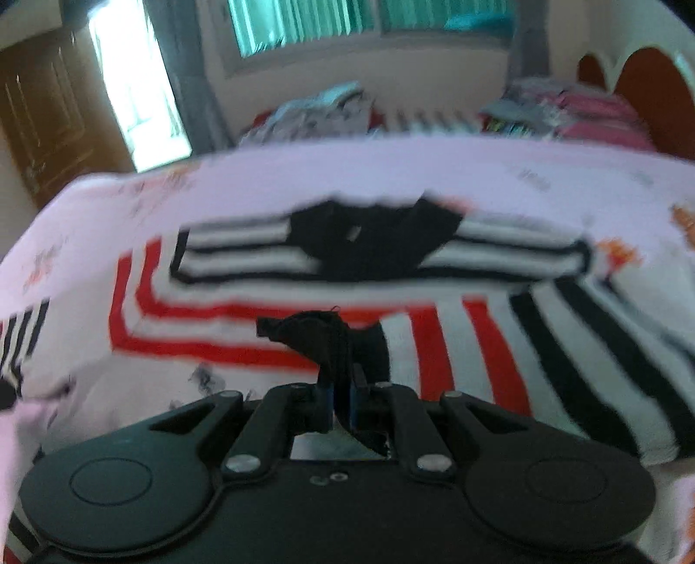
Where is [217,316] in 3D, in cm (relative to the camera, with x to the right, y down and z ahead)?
(-9.2, 1.5, 22.6)

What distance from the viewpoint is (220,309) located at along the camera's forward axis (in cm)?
23.1

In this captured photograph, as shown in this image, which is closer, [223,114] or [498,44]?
[498,44]

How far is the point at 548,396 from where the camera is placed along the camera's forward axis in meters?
0.131

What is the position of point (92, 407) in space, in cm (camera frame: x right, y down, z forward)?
(-18.5, 8.2, 17.6)

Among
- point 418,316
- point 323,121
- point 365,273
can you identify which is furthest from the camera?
point 323,121

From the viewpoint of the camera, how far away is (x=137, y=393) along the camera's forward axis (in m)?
0.184

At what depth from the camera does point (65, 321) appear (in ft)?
0.815

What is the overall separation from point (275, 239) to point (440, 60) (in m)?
1.707

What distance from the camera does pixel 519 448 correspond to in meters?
0.056

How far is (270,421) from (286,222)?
246mm

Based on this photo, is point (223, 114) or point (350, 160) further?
point (223, 114)

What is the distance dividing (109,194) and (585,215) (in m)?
0.741

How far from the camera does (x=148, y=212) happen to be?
0.383 metres

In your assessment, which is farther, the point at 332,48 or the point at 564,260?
the point at 332,48

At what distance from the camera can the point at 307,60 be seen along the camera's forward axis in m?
1.411

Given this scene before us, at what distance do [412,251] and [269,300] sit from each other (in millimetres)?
113

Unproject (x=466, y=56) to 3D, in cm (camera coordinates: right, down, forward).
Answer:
(67.6, -130.2, 128.1)

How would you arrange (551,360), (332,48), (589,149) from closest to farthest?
1. (551,360)
2. (589,149)
3. (332,48)

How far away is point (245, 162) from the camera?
0.440 m

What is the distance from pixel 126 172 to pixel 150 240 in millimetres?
2401

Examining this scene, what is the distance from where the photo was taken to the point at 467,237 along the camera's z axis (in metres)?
0.243

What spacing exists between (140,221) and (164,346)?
255 millimetres
